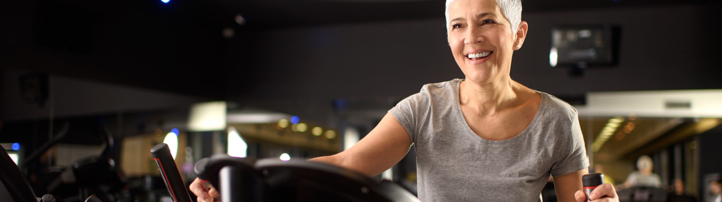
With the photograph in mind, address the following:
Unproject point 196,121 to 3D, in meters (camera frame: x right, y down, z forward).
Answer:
(-1.85, 0.23, 6.50)

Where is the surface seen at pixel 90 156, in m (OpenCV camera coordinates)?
(-2.11, 0.43, 4.50)

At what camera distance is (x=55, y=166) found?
371cm

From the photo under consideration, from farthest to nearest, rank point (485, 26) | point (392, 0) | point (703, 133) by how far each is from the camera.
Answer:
point (703, 133)
point (392, 0)
point (485, 26)

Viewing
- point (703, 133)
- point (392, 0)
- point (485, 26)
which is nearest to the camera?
point (485, 26)

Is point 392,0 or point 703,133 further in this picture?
point 703,133

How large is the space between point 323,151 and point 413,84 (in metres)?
1.54

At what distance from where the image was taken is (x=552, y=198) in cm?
582

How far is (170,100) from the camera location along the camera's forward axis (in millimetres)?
5984

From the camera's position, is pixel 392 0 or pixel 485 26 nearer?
pixel 485 26

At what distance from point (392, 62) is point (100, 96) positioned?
2742 millimetres

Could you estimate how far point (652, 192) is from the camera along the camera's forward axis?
15.2ft

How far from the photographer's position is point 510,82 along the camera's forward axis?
4.83 ft

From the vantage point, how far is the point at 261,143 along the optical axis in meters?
6.54

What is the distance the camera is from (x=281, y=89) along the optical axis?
6516 millimetres

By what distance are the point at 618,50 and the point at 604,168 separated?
155 centimetres

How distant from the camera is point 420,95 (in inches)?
57.4

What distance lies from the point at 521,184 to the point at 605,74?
15.3 feet

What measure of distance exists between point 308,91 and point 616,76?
10.2 feet

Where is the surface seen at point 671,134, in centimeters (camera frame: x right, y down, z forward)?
(342, 37, 636)

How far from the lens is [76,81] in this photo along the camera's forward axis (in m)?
4.54

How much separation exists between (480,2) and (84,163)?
1.86m

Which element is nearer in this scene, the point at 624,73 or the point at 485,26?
the point at 485,26
